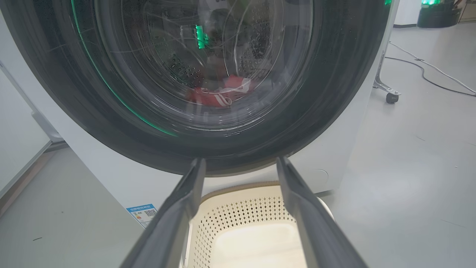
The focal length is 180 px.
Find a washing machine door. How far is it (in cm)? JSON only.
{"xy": [334, 112], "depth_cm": 31.5}
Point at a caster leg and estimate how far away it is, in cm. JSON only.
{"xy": [390, 97], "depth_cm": 91.1}
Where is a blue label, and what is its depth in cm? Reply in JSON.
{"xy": [143, 213], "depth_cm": 45.9}
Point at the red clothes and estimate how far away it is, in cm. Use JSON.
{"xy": [219, 94], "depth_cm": 35.9}
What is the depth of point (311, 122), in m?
0.327
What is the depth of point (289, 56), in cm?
32.0
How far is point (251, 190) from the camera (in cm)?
44.9
